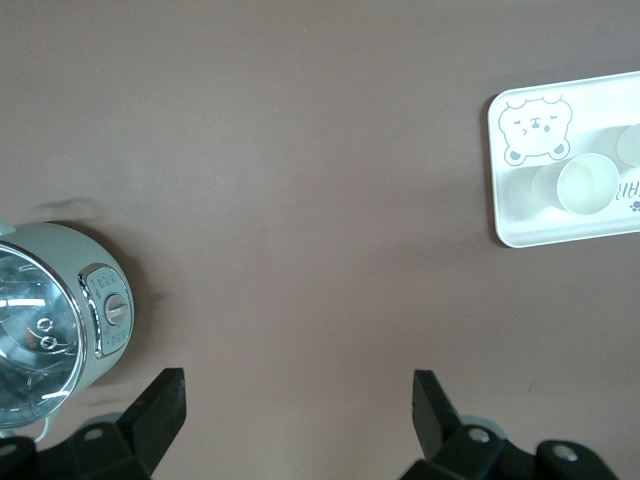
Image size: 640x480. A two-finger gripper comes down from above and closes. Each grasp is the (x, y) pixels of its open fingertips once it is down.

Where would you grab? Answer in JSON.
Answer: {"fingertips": [[569, 218], [575, 149]]}

